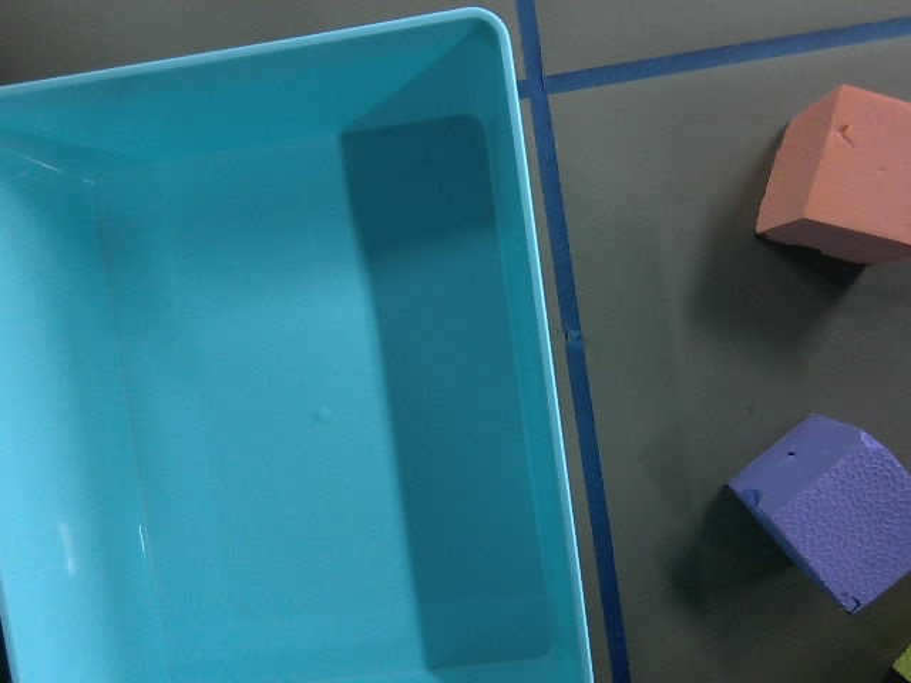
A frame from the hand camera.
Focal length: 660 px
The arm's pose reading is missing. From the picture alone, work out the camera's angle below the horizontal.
86 degrees
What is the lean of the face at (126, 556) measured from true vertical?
14 degrees
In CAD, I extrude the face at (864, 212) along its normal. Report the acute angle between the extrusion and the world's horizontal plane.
87 degrees
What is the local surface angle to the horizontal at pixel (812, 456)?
88 degrees
